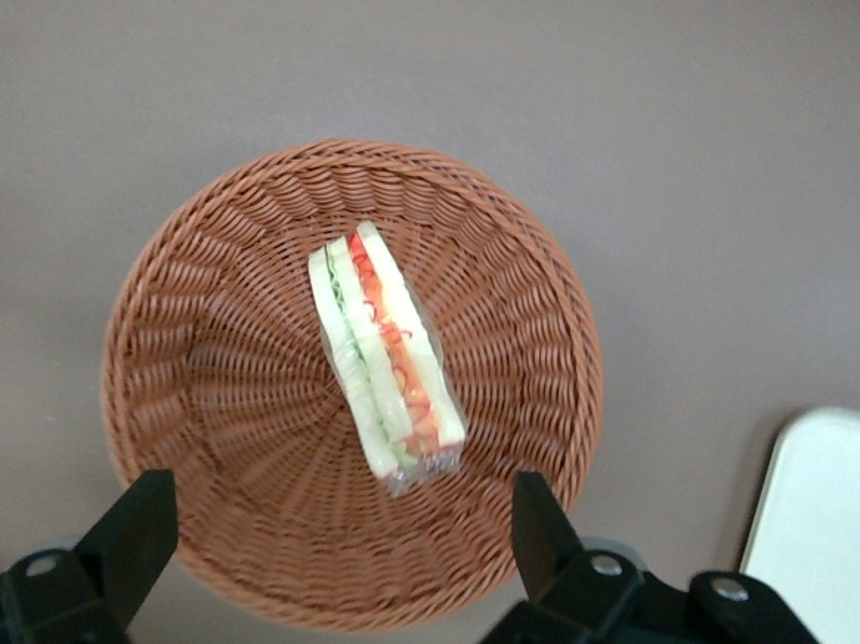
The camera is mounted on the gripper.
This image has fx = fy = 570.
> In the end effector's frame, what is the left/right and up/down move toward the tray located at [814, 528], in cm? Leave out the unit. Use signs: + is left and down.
-31.1, +14.8
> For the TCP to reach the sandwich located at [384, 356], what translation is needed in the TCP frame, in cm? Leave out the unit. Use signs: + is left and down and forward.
-1.0, -0.5, +11.4
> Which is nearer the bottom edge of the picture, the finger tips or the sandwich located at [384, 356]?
the finger tips
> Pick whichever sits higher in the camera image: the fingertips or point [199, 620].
the fingertips
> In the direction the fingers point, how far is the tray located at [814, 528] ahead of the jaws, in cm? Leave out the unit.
21.4
